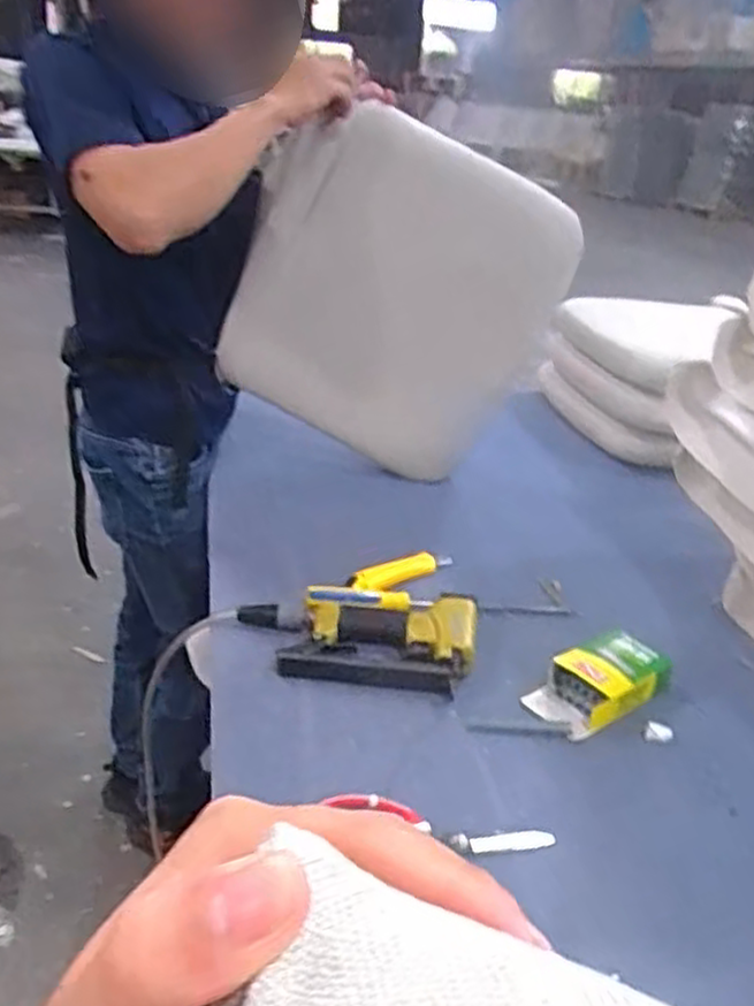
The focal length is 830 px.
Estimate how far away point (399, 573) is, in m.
0.997
